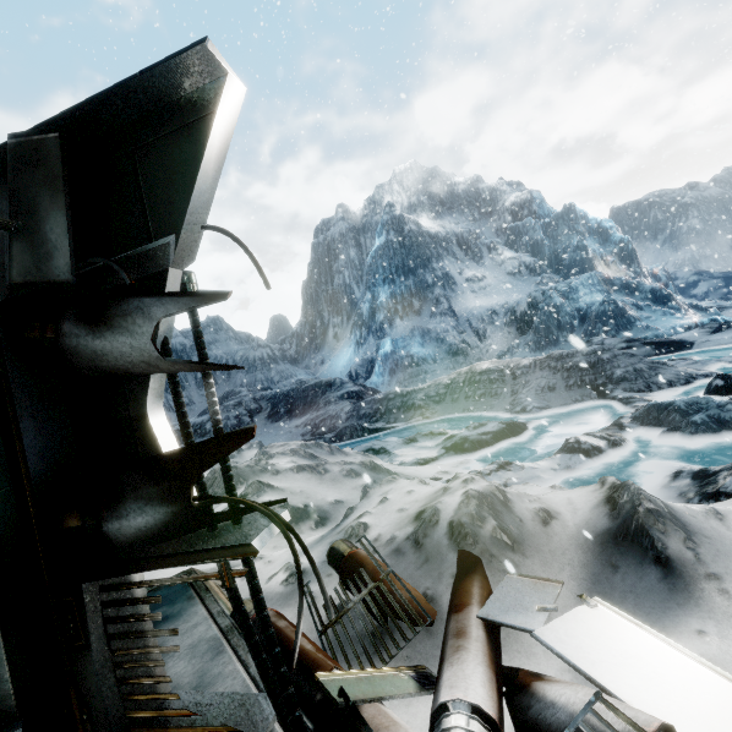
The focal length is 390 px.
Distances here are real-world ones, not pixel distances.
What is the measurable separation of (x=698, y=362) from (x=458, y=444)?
31.5ft

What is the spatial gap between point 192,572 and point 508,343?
27850mm

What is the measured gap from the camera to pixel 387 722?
1591mm

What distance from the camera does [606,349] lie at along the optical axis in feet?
43.0

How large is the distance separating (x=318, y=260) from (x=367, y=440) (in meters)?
42.5

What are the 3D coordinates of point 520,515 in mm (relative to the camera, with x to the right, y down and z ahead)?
(1307, 1262, 3342)

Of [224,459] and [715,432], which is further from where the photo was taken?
[715,432]

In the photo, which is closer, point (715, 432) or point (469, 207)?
point (715, 432)

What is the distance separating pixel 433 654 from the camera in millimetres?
2319

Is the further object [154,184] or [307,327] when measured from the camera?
[307,327]

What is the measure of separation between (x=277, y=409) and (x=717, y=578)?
20.4 m

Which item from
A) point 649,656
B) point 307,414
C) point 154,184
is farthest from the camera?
point 307,414

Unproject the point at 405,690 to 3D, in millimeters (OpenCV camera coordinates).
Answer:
(183, 1491, 1840)

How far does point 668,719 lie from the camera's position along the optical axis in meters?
1.48

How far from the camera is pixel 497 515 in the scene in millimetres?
3267

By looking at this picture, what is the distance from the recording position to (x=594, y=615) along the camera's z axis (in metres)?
2.02

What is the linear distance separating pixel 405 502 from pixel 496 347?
86.5 ft

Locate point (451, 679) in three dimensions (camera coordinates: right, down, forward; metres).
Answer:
(0.37, 1.38, 1.76)

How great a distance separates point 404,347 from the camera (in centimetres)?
2906

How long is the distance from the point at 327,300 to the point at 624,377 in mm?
42673

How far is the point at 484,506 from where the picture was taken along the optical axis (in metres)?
3.34

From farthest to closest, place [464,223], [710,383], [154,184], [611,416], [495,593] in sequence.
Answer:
[464,223], [611,416], [710,383], [495,593], [154,184]

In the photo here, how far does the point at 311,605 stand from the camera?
2954 millimetres
